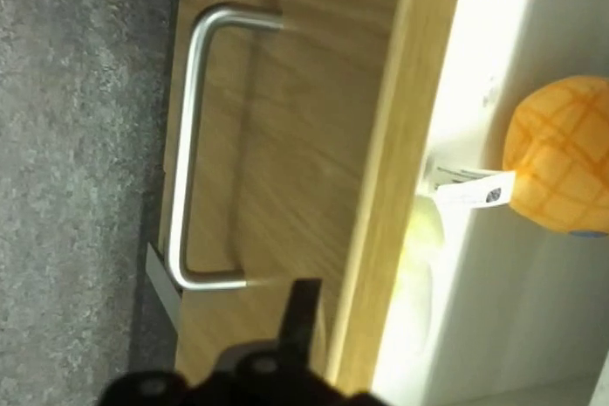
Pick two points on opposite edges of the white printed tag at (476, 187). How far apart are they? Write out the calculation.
True size ~ 4.6 cm
Edge pixels: (429, 183), (511, 191)
Size in pixels = sqrt((511 - 429)**2 + (191 - 183)**2) = 82 px
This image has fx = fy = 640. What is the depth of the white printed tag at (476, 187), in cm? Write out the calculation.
Distance from the camera = focal length * true size / size in pixels = 640 * 4.6 / 82 = 35.9 cm
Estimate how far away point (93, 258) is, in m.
1.007
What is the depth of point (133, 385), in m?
0.107
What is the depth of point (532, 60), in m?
0.362
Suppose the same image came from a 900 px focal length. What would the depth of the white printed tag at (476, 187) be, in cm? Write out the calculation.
Distance from the camera = focal length * true size / size in pixels = 900 * 4.6 / 82 = 50.5 cm
